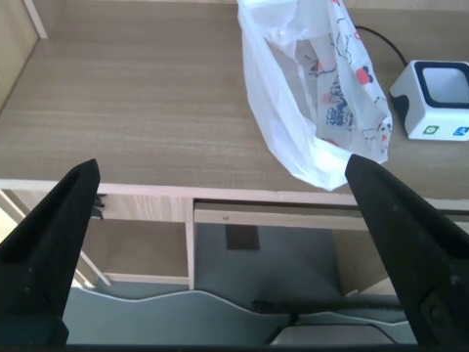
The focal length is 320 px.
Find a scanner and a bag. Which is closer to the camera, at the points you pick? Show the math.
Scanner: pixel (444, 96), depth ~ 46.3 cm
Bag: pixel (315, 97), depth ~ 52.8 cm
Compare the depths: 46.3 < 52.8
Closer: scanner
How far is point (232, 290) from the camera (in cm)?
103.8
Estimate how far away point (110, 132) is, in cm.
49.1
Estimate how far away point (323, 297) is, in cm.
102.6
